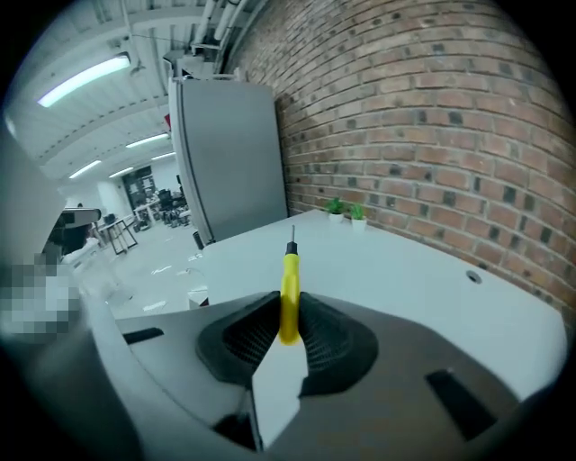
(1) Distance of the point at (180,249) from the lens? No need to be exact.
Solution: It's roughly 77 in from the lens.
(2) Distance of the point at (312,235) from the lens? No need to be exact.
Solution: It's roughly 20 in from the lens.
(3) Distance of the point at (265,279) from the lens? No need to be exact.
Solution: It's roughly 13 in from the lens.
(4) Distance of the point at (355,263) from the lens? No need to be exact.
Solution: It's roughly 13 in from the lens.
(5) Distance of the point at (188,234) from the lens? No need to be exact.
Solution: It's roughly 98 in from the lens.
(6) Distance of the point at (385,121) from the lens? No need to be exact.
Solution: It's roughly 13 in from the lens.
